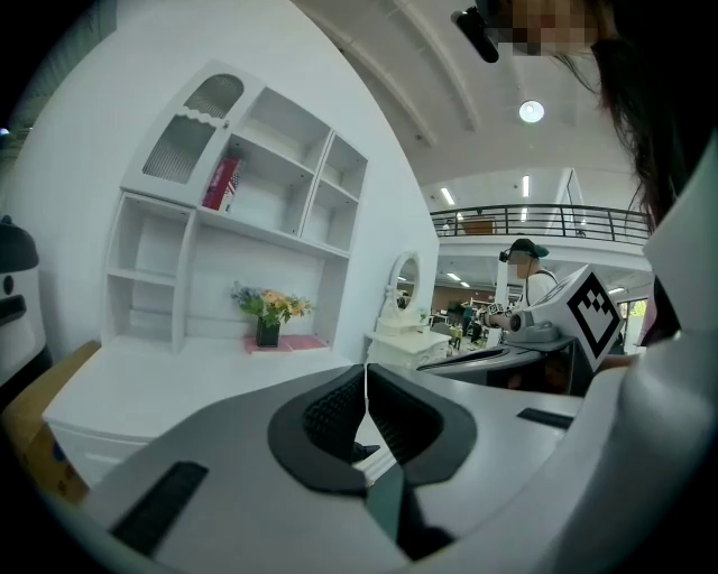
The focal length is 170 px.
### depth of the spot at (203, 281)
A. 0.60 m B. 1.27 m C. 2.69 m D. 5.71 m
A

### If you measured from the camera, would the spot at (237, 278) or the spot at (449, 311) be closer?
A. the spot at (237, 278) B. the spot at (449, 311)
A

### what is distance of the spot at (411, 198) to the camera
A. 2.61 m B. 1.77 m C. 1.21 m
B

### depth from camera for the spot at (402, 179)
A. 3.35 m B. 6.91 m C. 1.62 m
C

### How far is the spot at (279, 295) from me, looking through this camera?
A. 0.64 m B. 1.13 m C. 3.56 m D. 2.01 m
A

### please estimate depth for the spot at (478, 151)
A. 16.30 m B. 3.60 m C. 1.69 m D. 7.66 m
B

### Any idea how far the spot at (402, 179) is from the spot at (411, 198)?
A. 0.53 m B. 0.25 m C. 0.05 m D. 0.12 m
B

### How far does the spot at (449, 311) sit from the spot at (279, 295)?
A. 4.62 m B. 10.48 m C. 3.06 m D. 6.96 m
D

